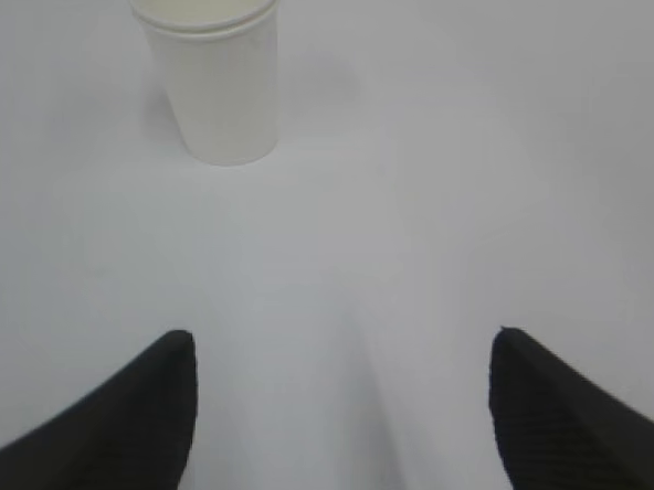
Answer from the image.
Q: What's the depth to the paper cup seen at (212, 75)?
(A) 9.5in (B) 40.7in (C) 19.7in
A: (A) 9.5in
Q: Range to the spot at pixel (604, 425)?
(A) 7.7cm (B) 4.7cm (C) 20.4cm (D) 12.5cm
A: (A) 7.7cm
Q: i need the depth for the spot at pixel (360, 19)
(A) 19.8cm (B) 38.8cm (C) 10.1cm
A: (B) 38.8cm
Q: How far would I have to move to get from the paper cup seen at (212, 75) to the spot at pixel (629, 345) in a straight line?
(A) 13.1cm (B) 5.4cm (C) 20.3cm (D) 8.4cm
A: (C) 20.3cm
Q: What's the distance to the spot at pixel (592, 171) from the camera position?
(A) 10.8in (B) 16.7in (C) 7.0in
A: (A) 10.8in
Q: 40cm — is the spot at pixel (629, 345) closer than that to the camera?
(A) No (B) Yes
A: (B) Yes
